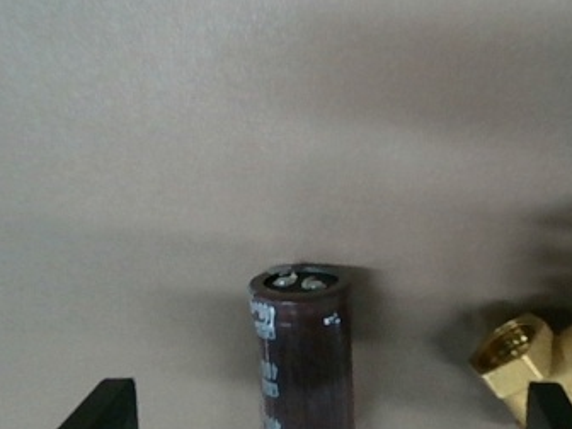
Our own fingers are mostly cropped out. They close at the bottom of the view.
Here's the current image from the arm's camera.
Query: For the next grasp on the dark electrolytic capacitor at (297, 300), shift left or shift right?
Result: Left.
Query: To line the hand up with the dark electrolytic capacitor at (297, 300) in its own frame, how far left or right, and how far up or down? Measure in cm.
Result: 1.0 centimetres to the left; 2.5 centimetres up.
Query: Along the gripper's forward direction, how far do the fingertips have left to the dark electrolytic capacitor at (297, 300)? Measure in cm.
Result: 1.5 centimetres.
